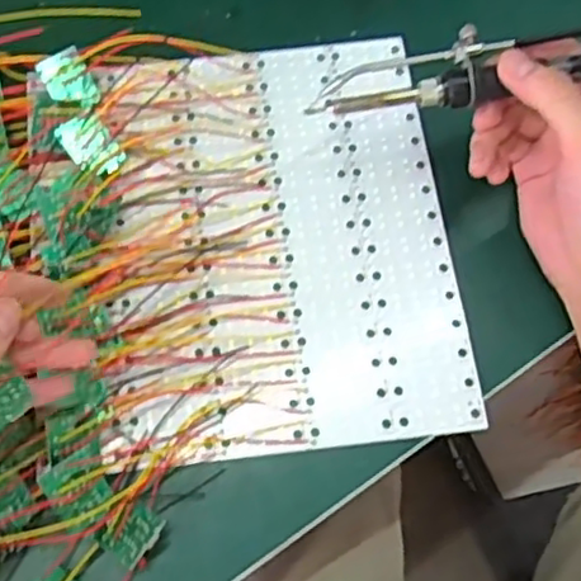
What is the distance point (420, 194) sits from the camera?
0.45m

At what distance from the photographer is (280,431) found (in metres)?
0.41

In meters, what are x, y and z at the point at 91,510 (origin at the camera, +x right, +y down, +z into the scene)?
(-0.096, 0.106, 0.375)

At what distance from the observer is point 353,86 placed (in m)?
0.47

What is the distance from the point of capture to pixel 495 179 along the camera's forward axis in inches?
16.31

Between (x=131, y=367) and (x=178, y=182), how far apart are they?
0.11 m

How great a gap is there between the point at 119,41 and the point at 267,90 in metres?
0.09

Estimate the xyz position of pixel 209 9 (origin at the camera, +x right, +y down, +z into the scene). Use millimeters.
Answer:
(-51, -176, 486)

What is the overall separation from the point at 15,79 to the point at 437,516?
873 millimetres

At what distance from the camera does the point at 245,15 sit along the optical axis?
48.6cm

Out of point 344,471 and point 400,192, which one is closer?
point 344,471

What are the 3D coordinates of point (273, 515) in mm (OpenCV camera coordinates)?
(-9, 113, 399)

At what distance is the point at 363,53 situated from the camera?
18.95 inches

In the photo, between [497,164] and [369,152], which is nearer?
[497,164]

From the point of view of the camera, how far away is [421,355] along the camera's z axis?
16.54 inches

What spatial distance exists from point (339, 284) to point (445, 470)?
2.478ft

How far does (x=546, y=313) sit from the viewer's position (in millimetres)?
437

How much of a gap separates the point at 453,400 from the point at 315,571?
7.49 inches

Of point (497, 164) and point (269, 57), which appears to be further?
point (269, 57)

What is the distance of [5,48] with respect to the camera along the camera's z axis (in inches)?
18.00

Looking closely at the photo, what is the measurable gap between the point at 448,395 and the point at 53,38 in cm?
31.3
